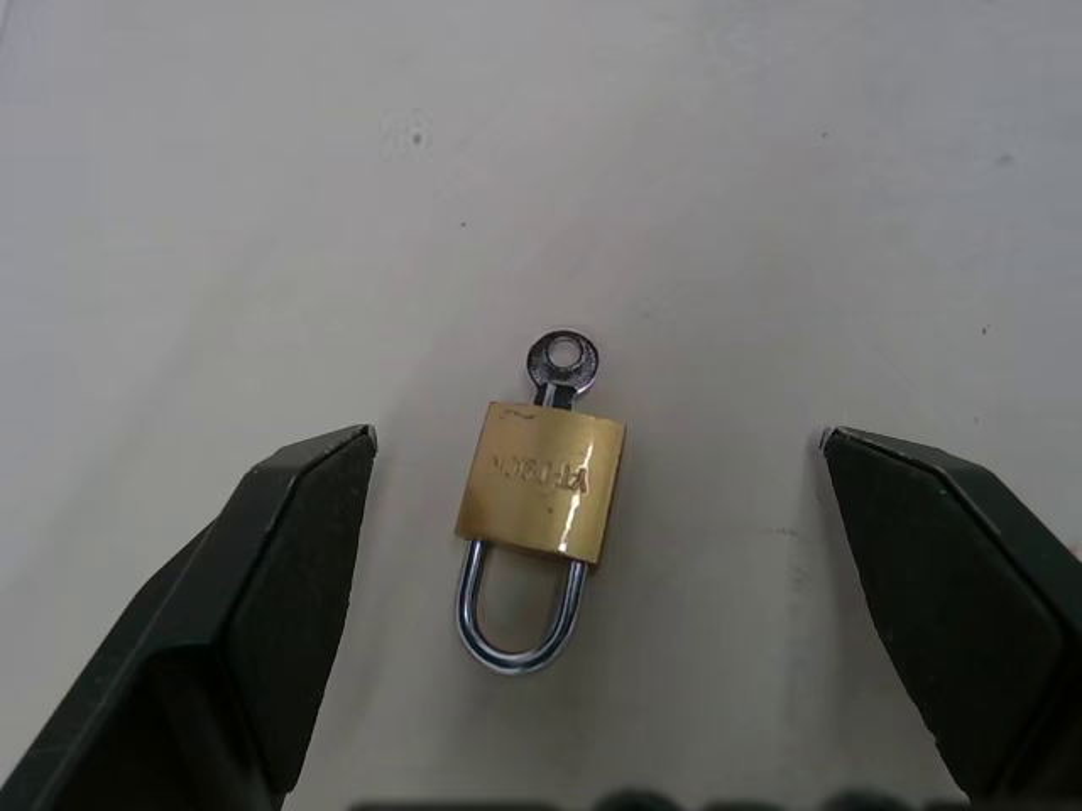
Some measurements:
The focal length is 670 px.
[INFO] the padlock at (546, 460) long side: 56mm
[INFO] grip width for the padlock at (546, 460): 22mm
